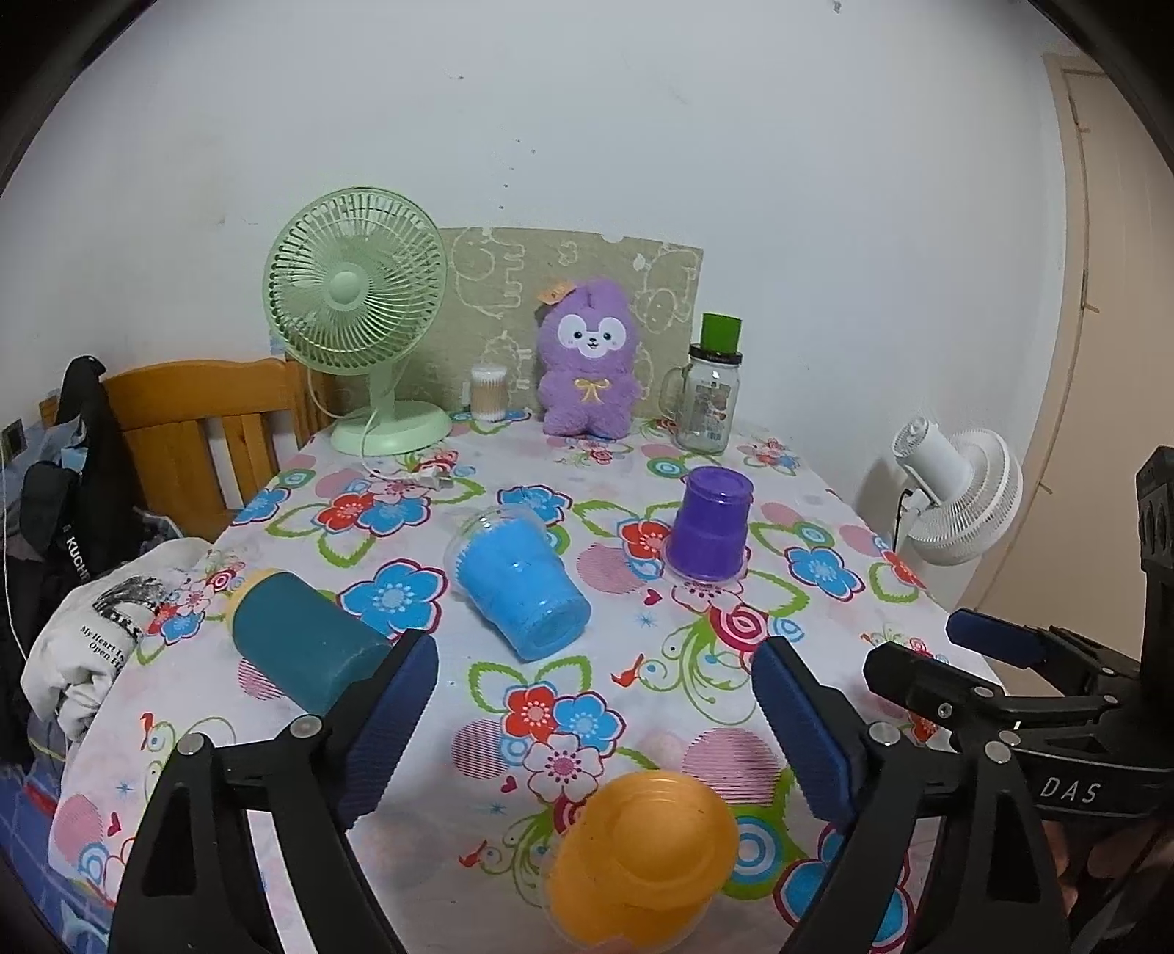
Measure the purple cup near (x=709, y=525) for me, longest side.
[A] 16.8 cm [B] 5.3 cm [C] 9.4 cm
C
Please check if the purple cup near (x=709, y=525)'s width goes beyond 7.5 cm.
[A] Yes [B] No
B
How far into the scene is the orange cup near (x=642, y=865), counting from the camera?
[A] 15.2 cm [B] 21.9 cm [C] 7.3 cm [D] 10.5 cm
D
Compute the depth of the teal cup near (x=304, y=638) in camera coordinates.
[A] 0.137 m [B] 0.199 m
B
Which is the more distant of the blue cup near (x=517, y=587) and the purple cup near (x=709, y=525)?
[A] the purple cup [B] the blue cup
A
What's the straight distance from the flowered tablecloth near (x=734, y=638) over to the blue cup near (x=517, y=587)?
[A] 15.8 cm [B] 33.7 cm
A
